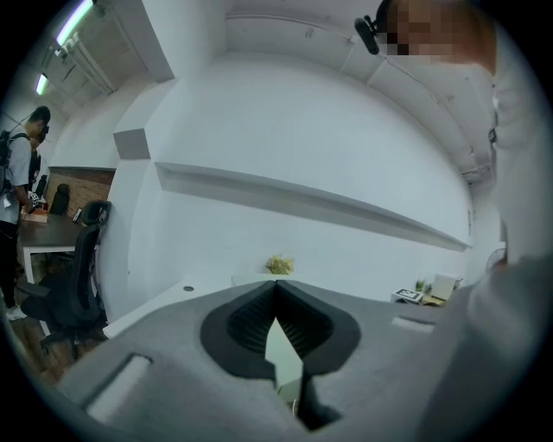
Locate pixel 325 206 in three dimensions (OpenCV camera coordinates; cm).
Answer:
(34.0, -8.7, 87.7)

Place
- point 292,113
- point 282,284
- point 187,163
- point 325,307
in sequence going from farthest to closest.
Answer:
point 292,113 > point 187,163 > point 282,284 > point 325,307

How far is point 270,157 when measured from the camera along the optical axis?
70.5cm

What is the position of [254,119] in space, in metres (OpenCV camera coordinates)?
(-0.144, -0.650, 0.723)

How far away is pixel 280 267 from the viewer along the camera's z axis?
70.9cm

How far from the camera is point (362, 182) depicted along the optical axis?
2.438 feet

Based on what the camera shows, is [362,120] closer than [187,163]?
No

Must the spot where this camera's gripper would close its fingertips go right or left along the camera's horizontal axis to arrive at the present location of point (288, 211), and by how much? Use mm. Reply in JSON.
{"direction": "right", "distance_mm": 67}

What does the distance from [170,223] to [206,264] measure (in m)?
0.390

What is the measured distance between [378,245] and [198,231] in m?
1.365

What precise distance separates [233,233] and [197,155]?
0.532 metres

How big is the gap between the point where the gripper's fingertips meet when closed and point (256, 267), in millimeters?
750

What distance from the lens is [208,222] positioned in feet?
2.612

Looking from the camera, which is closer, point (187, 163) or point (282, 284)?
point (282, 284)

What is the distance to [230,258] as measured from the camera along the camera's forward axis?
79.0 centimetres

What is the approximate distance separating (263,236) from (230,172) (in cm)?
43.8

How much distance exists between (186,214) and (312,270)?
938 mm

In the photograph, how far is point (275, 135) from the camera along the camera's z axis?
2.367ft

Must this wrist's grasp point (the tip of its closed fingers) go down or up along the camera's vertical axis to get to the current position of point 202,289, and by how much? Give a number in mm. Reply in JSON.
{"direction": "down", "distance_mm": 394}

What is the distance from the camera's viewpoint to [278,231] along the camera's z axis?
32.83 inches

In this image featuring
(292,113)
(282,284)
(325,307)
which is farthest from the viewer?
(292,113)

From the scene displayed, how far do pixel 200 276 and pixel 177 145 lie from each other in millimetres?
883

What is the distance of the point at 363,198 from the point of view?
0.736 meters

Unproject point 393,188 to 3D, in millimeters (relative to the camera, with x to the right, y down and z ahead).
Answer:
(874, -229, 771)

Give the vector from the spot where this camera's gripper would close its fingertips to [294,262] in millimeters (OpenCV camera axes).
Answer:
(107, 228, 716)

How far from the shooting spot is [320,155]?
0.731 metres

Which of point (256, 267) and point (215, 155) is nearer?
point (215, 155)
